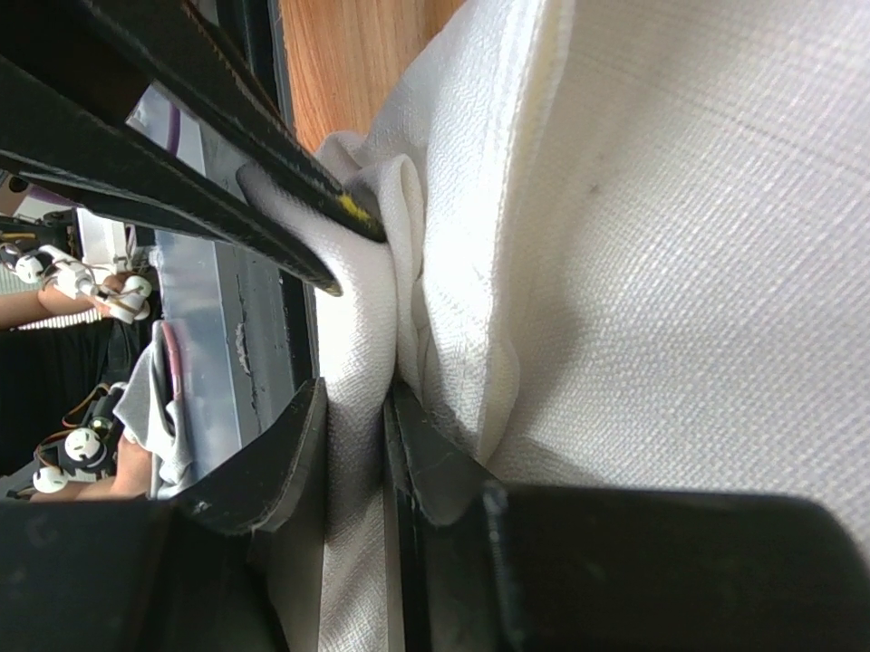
<question>Distance of the cloth seen at [642, 300] from the lens? Reply in plain English.</question>
<answer>The cloth seen at [642, 300] is at a depth of 8.4 centimetres.</answer>
<question>For alignment with the cloth seen at [642, 300], is a left correction of the hand required?</question>
<answer>no</answer>
